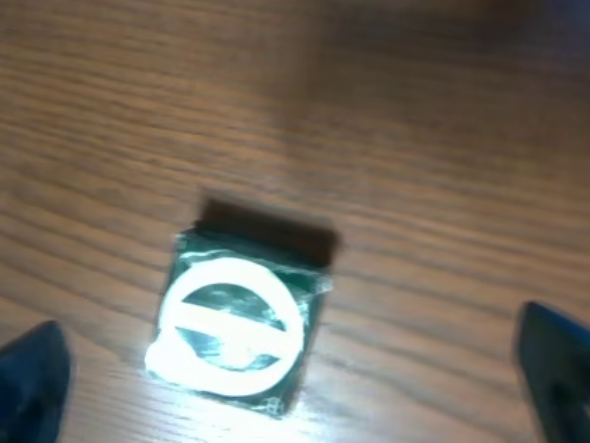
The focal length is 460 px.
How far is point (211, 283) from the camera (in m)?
0.178
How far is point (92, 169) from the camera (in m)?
0.212
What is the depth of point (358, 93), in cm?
19.6
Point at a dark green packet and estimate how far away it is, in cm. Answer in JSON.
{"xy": [245, 232], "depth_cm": 20.3}
